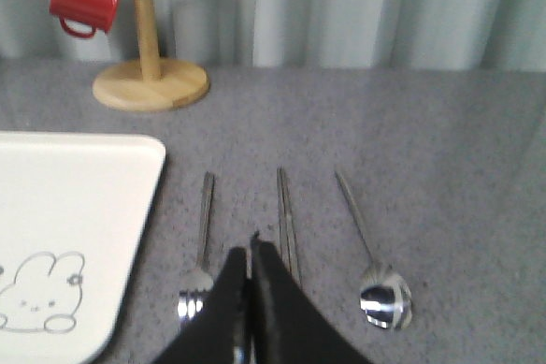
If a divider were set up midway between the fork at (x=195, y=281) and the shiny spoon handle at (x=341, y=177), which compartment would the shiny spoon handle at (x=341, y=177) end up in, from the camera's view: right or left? Right.
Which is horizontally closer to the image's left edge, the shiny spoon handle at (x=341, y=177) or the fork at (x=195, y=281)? The fork.
